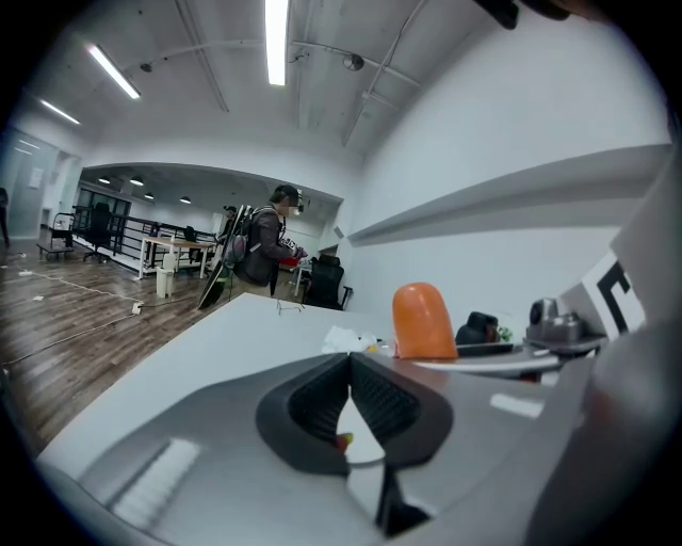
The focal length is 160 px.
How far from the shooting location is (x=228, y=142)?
186.3cm

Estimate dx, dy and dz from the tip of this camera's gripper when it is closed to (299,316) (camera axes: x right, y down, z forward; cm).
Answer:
(-19.6, 13.1, 54.2)

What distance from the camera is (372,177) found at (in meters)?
1.904

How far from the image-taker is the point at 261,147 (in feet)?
6.711

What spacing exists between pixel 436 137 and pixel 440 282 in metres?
0.995

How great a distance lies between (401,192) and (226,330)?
4.470 ft

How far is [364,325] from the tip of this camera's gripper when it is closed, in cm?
65.2

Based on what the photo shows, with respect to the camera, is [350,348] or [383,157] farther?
[383,157]

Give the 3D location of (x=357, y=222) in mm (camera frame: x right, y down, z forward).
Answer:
(170, -660, 2046)

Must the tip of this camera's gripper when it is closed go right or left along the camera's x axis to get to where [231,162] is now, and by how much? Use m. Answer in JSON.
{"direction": "left", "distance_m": 1.788}

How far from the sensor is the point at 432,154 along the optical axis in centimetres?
85.6

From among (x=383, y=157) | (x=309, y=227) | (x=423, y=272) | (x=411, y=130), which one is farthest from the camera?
(x=309, y=227)

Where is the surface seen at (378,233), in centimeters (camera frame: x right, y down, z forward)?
(38.5, -44.7, 175.7)

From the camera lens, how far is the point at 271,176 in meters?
2.150

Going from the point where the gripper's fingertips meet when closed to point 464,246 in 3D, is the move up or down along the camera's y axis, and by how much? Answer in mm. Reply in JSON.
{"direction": "up", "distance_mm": 191}

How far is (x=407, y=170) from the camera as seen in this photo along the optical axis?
1.125 meters

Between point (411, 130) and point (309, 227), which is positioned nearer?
point (411, 130)

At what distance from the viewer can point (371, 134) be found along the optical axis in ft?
6.635

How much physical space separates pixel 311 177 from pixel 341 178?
1.646 ft

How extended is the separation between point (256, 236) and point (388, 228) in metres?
1.208

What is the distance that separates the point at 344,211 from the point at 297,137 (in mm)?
1564

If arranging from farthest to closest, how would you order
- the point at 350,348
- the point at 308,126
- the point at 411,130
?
the point at 308,126
the point at 411,130
the point at 350,348

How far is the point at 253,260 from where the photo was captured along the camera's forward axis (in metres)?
1.048

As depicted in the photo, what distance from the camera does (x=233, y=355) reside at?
30.0cm

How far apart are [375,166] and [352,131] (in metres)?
0.852

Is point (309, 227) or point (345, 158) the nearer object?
point (345, 158)

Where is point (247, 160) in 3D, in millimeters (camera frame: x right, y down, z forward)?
(-1529, -1776, 2010)
